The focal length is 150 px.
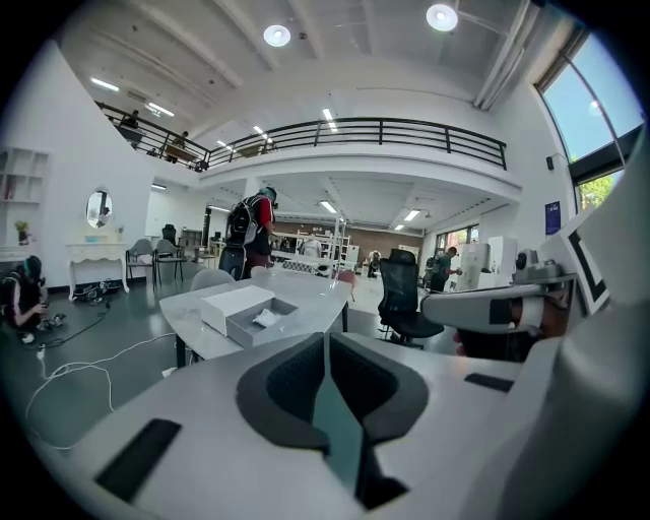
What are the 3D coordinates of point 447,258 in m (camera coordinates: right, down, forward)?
(2.529, -0.027, 2.686)

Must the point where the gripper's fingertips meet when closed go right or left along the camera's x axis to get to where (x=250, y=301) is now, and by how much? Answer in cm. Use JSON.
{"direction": "left", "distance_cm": 28.1}

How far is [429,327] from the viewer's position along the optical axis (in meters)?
1.134

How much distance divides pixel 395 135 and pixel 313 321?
11.176 feet

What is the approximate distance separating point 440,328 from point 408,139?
10.326 ft

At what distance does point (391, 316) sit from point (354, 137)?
3.192m

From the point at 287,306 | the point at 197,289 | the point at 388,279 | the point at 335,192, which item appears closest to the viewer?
the point at 287,306

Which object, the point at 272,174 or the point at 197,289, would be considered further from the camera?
the point at 272,174

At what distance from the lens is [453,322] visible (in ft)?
0.327

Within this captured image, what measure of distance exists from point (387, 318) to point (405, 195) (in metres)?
3.539

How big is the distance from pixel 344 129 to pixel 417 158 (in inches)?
63.32

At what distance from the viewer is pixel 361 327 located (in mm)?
2092

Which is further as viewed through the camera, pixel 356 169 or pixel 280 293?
pixel 356 169

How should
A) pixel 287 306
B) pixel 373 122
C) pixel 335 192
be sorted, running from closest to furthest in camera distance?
1. pixel 287 306
2. pixel 373 122
3. pixel 335 192

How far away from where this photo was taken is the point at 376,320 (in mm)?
2393

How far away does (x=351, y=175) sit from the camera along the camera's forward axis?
2592 mm

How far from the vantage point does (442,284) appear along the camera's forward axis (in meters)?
2.860

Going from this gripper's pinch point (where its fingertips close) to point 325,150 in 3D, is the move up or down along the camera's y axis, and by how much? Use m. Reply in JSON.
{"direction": "up", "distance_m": 2.017}

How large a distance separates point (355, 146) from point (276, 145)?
2.047m

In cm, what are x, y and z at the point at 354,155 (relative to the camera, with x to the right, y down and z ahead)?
(51.9, -180.8, 234.3)

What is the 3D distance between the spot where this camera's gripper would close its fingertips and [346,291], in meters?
0.992

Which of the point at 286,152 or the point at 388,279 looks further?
the point at 286,152

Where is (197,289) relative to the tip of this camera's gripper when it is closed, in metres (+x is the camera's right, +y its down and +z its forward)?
(-0.713, 0.114, 0.588)

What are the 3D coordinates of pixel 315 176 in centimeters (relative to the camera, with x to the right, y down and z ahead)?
(-19.8, -170.8, 289.8)

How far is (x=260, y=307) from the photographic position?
0.540m

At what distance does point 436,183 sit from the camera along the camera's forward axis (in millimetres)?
2172

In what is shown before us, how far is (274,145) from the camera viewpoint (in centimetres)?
312.3
